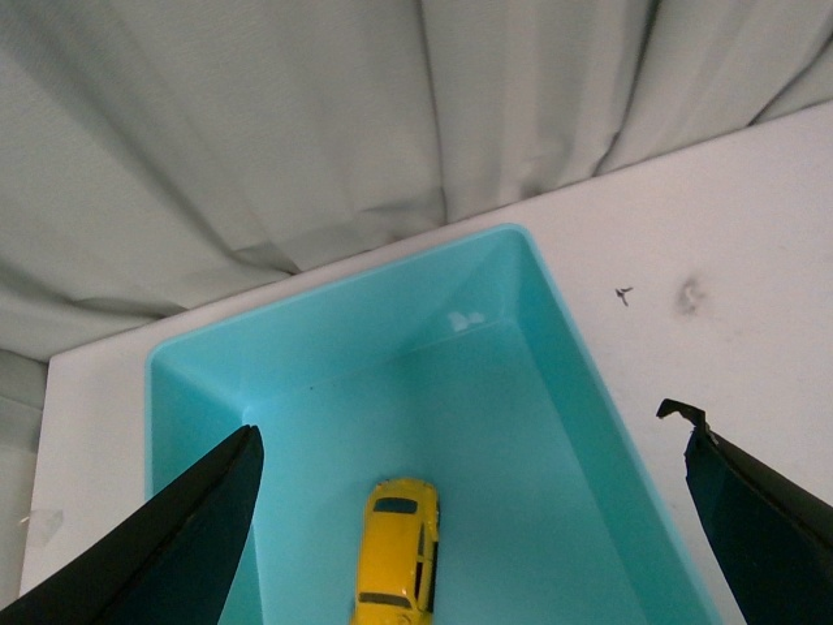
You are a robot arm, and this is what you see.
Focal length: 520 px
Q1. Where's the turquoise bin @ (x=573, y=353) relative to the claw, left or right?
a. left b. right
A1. b. right

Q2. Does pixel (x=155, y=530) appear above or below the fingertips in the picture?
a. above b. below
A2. b. below

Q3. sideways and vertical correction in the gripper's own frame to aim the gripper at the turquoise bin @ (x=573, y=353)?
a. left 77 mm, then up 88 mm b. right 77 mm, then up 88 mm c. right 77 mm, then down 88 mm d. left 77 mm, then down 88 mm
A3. c. right 77 mm, then down 88 mm

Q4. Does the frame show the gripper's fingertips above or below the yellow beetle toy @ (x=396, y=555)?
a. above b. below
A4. a. above

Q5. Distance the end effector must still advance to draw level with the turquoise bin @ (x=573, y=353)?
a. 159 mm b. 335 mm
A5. a. 159 mm

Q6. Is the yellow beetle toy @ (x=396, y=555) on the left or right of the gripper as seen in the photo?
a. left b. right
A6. a. left

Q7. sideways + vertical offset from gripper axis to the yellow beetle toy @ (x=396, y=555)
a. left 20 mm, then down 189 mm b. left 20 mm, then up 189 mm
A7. a. left 20 mm, then down 189 mm

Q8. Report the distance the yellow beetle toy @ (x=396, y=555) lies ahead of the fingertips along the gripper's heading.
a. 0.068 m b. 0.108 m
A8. b. 0.108 m

